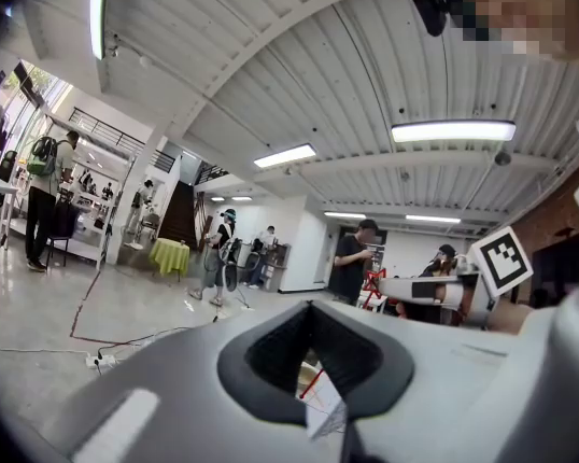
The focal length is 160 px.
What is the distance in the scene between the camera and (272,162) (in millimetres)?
2466

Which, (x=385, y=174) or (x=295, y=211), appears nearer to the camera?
(x=385, y=174)

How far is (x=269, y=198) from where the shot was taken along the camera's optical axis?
5.332 m

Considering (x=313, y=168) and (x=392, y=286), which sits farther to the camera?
(x=313, y=168)

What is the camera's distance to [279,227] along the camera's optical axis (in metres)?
4.743

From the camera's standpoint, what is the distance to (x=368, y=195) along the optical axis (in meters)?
3.479

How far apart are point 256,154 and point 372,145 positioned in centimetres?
224.4

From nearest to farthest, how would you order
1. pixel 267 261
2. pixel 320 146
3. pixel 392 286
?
pixel 392 286 → pixel 320 146 → pixel 267 261

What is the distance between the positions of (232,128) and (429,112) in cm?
285.3

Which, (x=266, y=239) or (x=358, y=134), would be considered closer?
(x=358, y=134)

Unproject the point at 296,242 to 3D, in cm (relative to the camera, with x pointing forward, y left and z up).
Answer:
(430.8, -18.4, -30.3)

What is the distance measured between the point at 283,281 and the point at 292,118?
358.9 cm

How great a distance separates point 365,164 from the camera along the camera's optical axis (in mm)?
2162

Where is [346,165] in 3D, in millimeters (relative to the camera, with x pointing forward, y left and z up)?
(2382, -897, 1067)

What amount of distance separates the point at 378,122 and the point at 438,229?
4055 millimetres

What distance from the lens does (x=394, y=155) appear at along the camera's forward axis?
6.173 ft

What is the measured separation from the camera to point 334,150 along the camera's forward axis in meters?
2.342

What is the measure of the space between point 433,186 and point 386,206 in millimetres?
1378

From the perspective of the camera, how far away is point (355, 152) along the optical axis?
87.82 inches

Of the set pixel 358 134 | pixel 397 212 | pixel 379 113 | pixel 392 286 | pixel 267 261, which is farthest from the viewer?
pixel 267 261

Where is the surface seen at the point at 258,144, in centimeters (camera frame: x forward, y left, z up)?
(277.3, 58.9, 159.9)

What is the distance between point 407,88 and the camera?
0.993 m

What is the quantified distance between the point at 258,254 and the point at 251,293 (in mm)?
958
